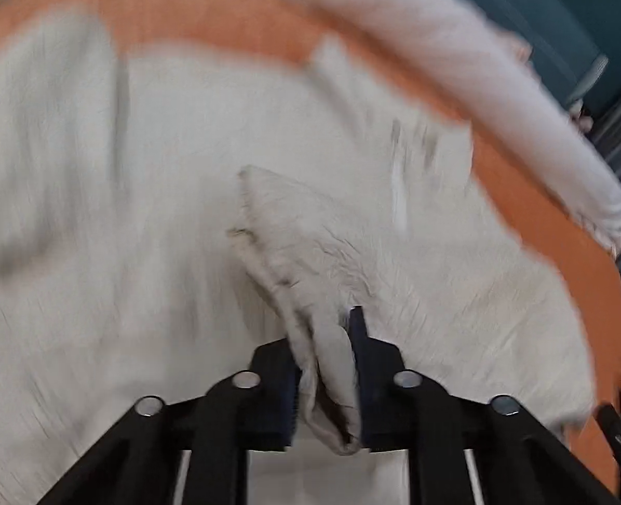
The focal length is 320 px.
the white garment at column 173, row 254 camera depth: 157 mm
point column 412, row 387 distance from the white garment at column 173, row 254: 132 mm
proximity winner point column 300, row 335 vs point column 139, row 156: point column 300, row 335
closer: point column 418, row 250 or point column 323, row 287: point column 323, row 287
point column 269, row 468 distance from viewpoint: 124 mm
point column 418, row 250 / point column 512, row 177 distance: 443 mm
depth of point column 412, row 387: 75 mm
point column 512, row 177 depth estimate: 527 mm
